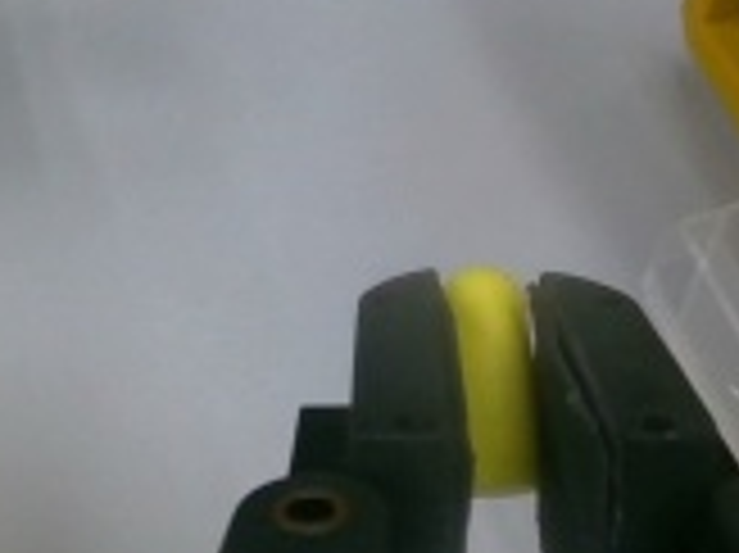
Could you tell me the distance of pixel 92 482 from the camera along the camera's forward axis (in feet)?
0.856

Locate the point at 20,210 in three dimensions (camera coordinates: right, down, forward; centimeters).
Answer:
(-10.9, -2.0, 31.1)

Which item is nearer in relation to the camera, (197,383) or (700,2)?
(197,383)

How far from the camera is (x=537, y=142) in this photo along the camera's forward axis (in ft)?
1.061

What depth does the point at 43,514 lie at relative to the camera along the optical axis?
25.7 centimetres

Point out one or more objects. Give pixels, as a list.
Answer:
- small round yellow foam earplug (487, 373)

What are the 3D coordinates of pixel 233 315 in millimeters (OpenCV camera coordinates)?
(-39, 11, 289)

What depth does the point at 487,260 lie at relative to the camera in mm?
298

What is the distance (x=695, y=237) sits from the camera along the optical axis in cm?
17.6

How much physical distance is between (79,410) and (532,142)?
16.4 cm

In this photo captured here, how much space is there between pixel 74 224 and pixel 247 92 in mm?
74

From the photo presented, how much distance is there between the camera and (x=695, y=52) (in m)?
0.327

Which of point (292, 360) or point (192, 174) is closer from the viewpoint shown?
point (292, 360)

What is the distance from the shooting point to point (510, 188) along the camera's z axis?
0.313 m

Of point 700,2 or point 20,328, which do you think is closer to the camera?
point 20,328

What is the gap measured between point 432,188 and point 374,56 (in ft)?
0.204

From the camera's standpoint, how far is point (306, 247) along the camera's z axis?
30.2 cm

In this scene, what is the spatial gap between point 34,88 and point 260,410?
14.9 cm
